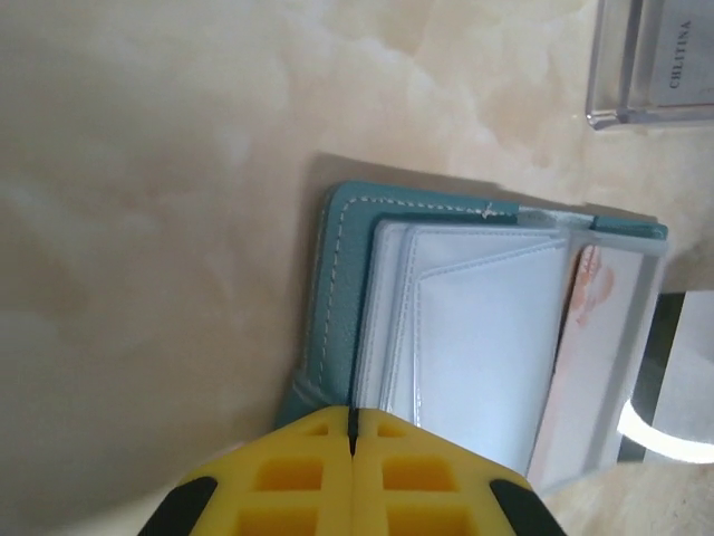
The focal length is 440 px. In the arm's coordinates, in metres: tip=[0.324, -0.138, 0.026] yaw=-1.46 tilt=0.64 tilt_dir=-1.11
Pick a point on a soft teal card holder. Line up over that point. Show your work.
Soft teal card holder: at (358, 206)
Where the gripper would land: (324, 406)
Gap right in the image ≈ 0.006 m
Gap up in the image ≈ 0.048 m
Image right, in the arm's axes = (cos(yaw), sin(yaw)) = (cos(-1.46), sin(-1.46)) = (0.111, -0.994)
Image up, in the arm's axes = (-sin(yaw), cos(yaw)) = (0.994, 0.111)
Move = gap right · image right + gap up · image up = 0.006 · (0.111, -0.994) + 0.048 · (0.994, 0.111) = (0.048, -0.001) m
Target = tip + move = (0.324, -0.138) + (0.048, -0.001) = (0.372, -0.139) m
Distance to move = √(0.048² + (-0.001)²) = 0.048 m
Lined up before the move (within 0.02 m)? 0.048 ≥ 0.02, so no
